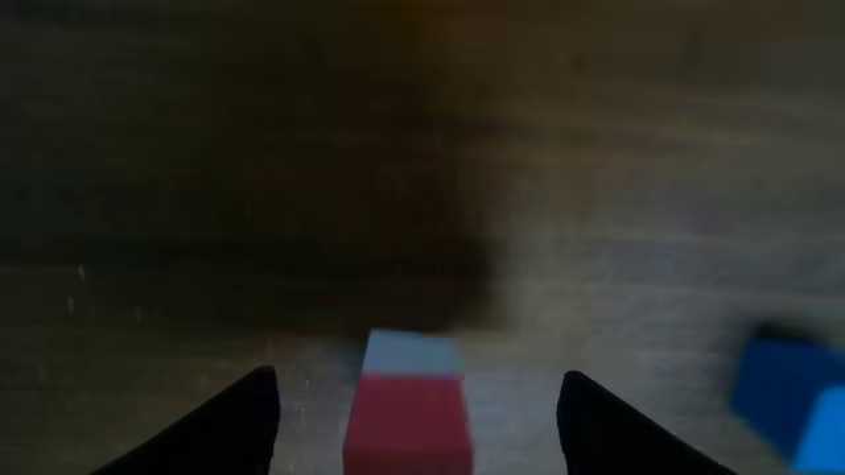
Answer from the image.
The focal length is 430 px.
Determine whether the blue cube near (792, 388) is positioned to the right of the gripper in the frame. yes
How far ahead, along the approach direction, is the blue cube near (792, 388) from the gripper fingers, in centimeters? 2.4 cm
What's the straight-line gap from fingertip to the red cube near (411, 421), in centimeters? 0.6 cm
